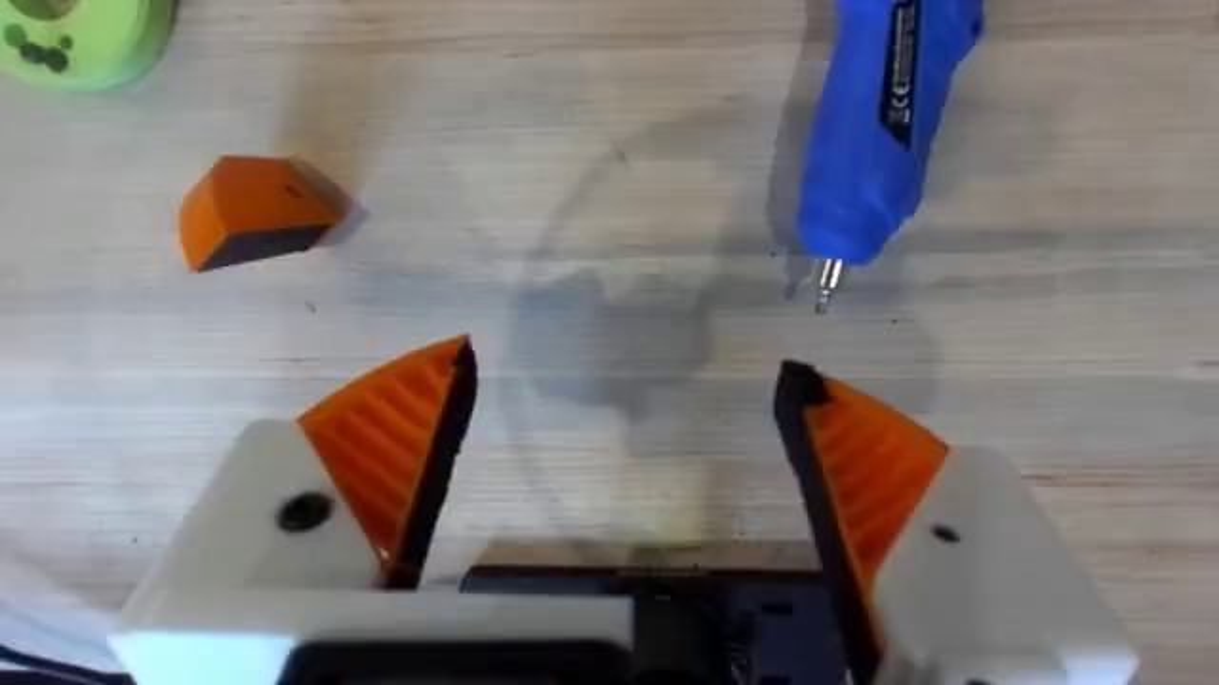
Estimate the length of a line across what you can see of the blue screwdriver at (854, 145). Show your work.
Physical size ≈ 4.4 cm
Endpoints: (811, 136), (926, 160)
Size in pixels = √((926 - 811)² + (160 - 136)²) = 117 px
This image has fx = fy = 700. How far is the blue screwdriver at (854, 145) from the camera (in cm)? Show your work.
Depth = focal length · physical size / size in pixels = 700 · 4.4 / 117 = 26.3 cm
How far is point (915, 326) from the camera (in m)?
0.314
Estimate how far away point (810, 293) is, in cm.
31.4
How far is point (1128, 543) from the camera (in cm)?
33.0
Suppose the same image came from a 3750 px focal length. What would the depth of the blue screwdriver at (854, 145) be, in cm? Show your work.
Depth = focal length · physical size / size in pixels = 3750 · 4.4 / 117 = 141.0 cm
